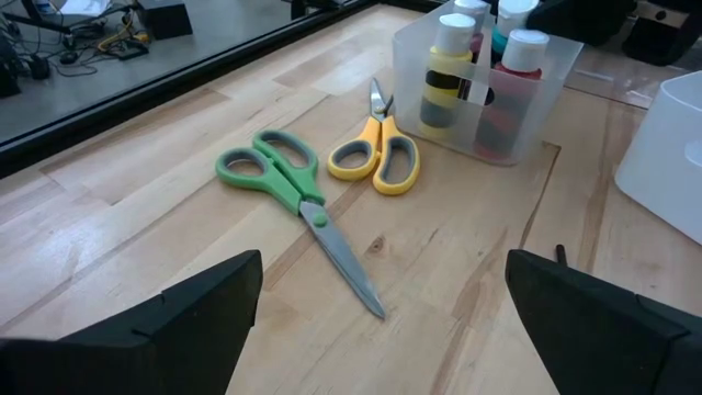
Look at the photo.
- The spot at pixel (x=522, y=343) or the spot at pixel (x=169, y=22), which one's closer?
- The spot at pixel (x=522, y=343).
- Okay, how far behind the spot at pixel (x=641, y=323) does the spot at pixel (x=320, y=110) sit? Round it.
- Approx. 31 cm.
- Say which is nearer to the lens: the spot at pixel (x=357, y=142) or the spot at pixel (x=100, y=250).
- The spot at pixel (x=100, y=250).
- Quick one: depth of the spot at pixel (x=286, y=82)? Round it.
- Approx. 41 cm.
